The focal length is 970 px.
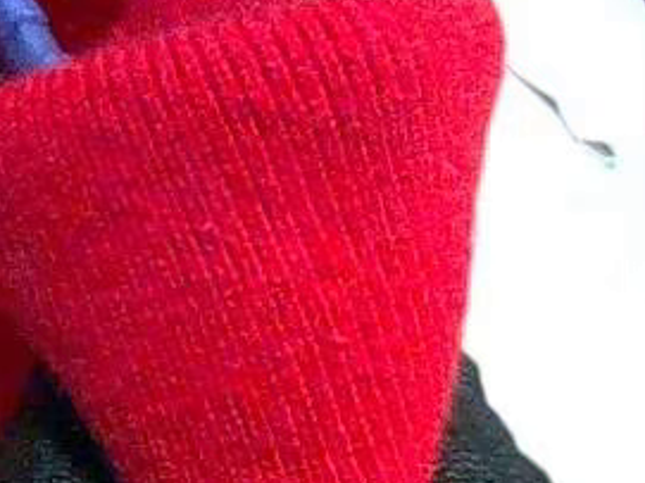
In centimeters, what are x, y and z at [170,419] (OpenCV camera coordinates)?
(-1.0, 1.1, 6.1)

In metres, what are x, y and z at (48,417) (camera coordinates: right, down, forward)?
(-0.020, 0.013, 0.068)

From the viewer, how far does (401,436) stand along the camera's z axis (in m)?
0.063

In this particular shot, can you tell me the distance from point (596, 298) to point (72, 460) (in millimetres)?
467

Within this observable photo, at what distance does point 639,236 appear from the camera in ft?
1.926

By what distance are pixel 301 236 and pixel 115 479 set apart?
2.1 centimetres

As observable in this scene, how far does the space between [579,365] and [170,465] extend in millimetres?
419

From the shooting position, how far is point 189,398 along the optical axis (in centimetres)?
6.0

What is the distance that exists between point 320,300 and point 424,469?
0.014 metres

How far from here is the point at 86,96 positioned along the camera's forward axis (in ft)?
0.192

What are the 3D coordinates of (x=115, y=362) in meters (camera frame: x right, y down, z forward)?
(-0.013, 0.008, 0.061)

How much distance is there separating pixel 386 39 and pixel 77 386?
3.0 centimetres

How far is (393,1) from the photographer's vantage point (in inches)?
2.45

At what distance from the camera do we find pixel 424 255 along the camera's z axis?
6.4 centimetres

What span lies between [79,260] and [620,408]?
0.435 meters

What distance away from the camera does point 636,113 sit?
0.649m

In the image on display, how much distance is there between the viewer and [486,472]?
0.228ft

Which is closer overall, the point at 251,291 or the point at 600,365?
the point at 251,291

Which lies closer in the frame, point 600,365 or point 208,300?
point 208,300

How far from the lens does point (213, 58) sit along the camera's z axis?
2.28 inches
